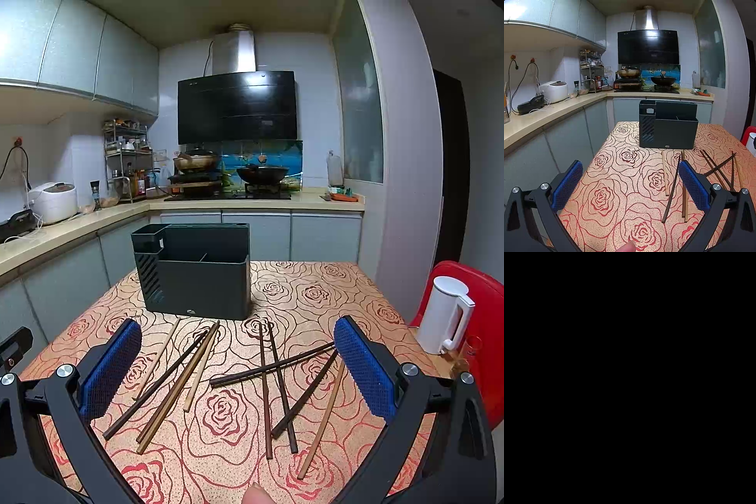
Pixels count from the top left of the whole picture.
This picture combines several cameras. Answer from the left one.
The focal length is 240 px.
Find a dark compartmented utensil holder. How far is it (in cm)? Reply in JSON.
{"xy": [201, 279], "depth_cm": 40.5}
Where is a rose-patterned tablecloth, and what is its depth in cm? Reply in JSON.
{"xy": [317, 295], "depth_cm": 49.2}
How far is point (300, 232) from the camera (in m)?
1.201
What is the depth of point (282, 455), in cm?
17.7
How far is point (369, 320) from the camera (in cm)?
39.0
